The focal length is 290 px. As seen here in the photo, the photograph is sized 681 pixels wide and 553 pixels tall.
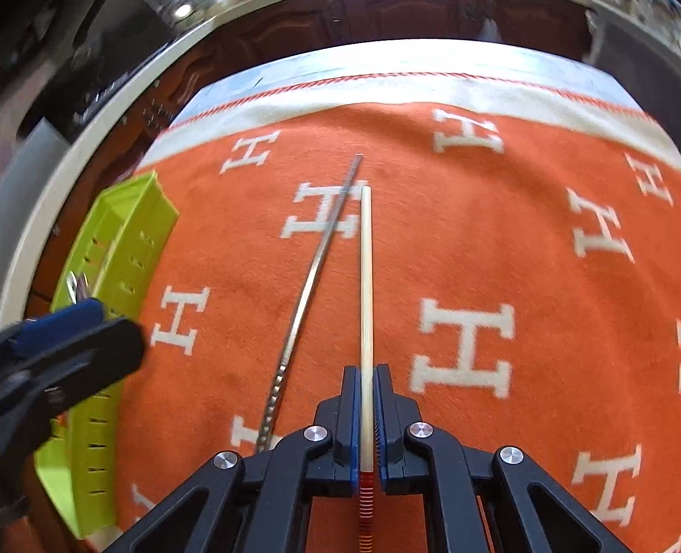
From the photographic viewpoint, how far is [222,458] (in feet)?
0.203

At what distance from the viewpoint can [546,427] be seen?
0.089 m

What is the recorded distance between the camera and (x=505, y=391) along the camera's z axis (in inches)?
4.06

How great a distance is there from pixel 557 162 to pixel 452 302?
122 millimetres

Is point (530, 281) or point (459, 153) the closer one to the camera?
point (530, 281)

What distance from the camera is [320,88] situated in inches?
9.32

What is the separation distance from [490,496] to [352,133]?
21.3 cm

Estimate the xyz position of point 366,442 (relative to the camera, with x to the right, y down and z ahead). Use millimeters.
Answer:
(9, 63, 97)

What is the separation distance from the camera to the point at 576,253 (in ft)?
0.378

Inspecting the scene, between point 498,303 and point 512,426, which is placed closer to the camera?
point 512,426

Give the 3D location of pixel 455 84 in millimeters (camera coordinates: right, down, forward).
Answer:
(90, -163, 192)

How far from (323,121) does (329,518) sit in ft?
0.828

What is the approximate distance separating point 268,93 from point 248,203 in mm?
169

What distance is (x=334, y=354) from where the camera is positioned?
12.9cm

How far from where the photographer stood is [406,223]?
147mm

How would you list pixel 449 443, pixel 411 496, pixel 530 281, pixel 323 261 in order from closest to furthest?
1. pixel 449 443
2. pixel 411 496
3. pixel 530 281
4. pixel 323 261

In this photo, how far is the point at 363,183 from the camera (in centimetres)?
16.6

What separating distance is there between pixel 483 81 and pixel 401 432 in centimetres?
26.4

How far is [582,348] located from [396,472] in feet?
0.341

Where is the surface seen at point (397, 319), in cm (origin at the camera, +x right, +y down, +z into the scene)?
(2.6, 1.9, 12.8)

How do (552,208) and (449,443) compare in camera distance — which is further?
(552,208)

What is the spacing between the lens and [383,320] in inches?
5.10

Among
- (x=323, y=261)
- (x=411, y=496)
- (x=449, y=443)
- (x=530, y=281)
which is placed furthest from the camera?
(x=323, y=261)
